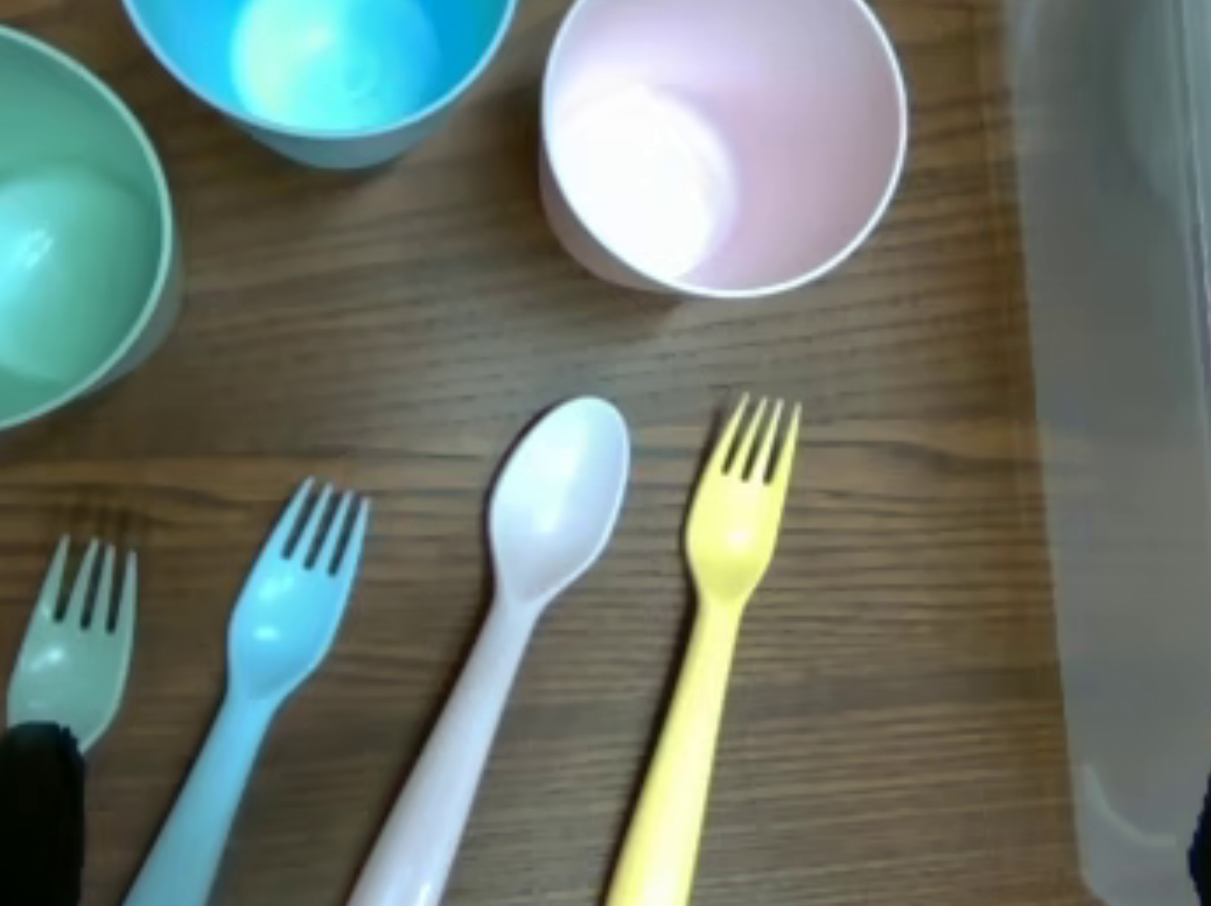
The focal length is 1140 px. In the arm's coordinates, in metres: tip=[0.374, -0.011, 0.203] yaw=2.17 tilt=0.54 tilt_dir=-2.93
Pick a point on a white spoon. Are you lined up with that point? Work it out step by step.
White spoon: at (561, 484)
Spot straight below the gripper: (468, 536)
Offset right in the picture ≈ 0.023 m
Offset up in the picture ≈ 0.014 m
Picture right, in the arm's axes = (cos(yaw), sin(yaw)) = (cos(2.17), sin(2.17)) = (-0.564, 0.826)
Picture up, in the arm's axes = (-sin(yaw), cos(yaw)) = (-0.826, -0.564)
Move = offset right × picture right + offset up × picture up = 0.023 × (-0.564, 0.826) + 0.014 × (-0.826, -0.564) = (-0.025, 0.011) m
Goal = tip + move = (0.374, -0.011) + (-0.025, 0.011) = (0.349, 0.000) m
Length of the move = √((-0.025)² + 0.011²) = 0.027 m
Lined up (within 0.02 m)? 0.027 ≥ 0.02, so no
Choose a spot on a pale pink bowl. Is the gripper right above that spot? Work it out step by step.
Pale pink bowl: at (726, 99)
Spot straight below the gripper: (468, 536)
Offset right in the picture ≈ 0.063 m
Offset up in the picture ≈ 0.115 m
Picture right, in the arm's axes = (cos(yaw), sin(yaw)) = (cos(2.17), sin(2.17)) = (-0.564, 0.826)
Picture up, in the arm's axes = (-sin(yaw), cos(yaw)) = (-0.826, -0.564)
Move = offset right × picture right + offset up × picture up = 0.063 × (-0.564, 0.826) + 0.115 × (-0.826, -0.564) = (-0.131, -0.013) m
Goal = tip + move = (0.374, -0.011) + (-0.131, -0.013) = (0.243, -0.024) m
Length of the move = √((-0.131)² + (-0.013)²) = 0.132 m
Lined up (within 0.02 m)? 0.132 ≥ 0.02, so no
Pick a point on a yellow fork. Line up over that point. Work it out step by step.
Yellow fork: at (750, 466)
Spot straight below the gripper: (468, 536)
Offset right in the picture ≈ 0.078 m
Offset up in the picture ≈ 0.018 m
Picture right, in the arm's axes = (cos(yaw), sin(yaw)) = (cos(2.17), sin(2.17)) = (-0.564, 0.826)
Picture up, in the arm's axes = (-sin(yaw), cos(yaw)) = (-0.826, -0.564)
Move = offset right × picture right + offset up × picture up = 0.078 × (-0.564, 0.826) + 0.018 × (-0.826, -0.564) = (-0.059, 0.054) m
Goal = tip + move = (0.374, -0.011) + (-0.059, 0.054) = (0.315, 0.043) m
Length of the move = √((-0.059)² + 0.054²) = 0.080 m
Lined up before moving (within 0.02 m)? 0.080 ≥ 0.02, so no
